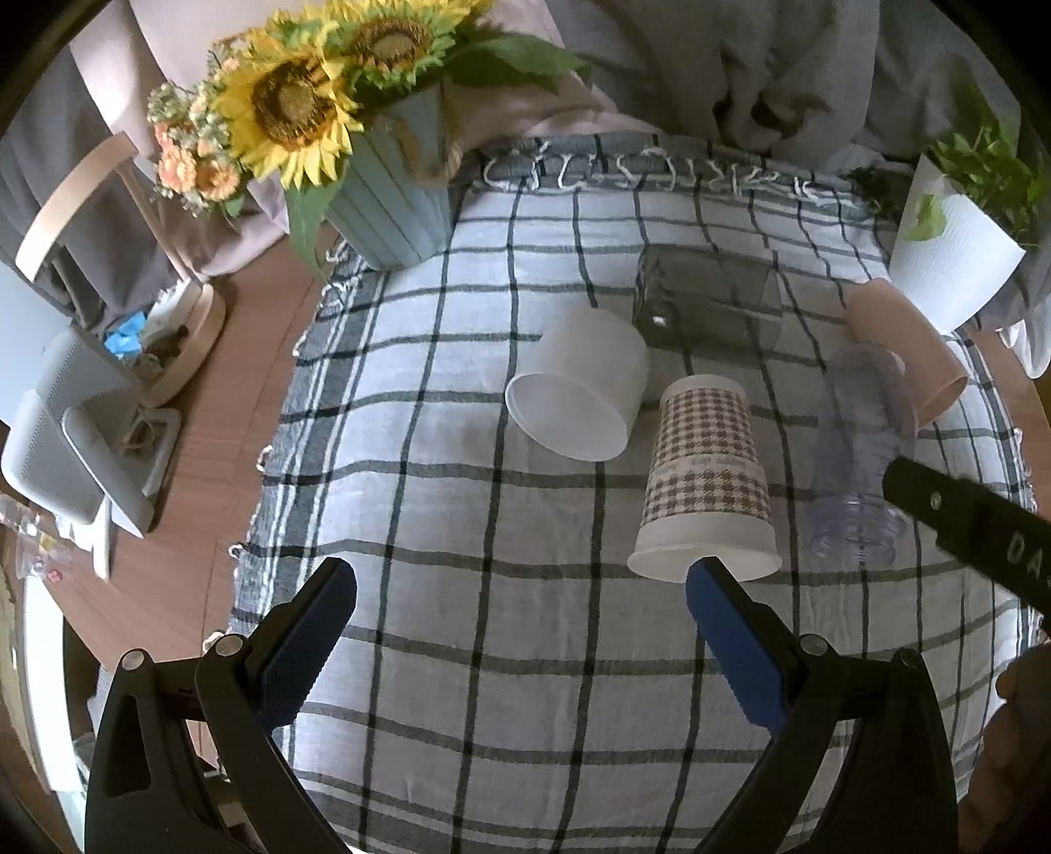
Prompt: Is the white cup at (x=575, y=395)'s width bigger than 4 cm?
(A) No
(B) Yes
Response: B

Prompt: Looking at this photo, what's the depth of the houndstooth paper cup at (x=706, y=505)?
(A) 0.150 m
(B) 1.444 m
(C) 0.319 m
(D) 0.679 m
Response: A

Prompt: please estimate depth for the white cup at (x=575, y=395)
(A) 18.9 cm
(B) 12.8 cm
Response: A

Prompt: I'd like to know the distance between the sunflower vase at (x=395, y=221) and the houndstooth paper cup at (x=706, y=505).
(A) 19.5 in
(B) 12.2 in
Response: B

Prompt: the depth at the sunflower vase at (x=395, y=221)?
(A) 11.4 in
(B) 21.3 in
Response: A

